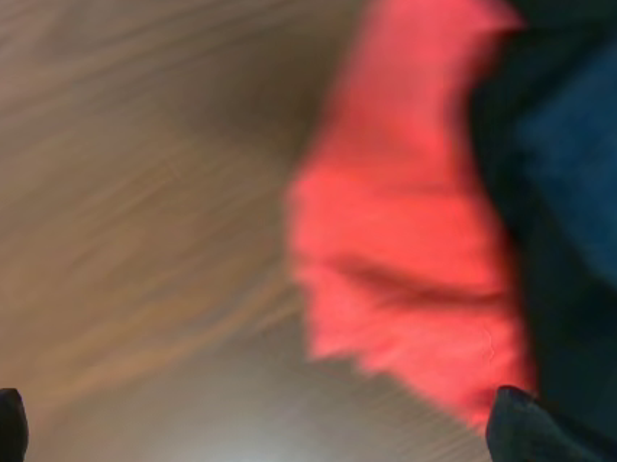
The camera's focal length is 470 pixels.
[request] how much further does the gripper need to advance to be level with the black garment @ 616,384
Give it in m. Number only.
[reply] 0.139
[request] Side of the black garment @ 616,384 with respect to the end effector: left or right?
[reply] right
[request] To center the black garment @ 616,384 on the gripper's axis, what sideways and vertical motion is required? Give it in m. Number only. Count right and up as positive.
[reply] [0.205, -0.106]
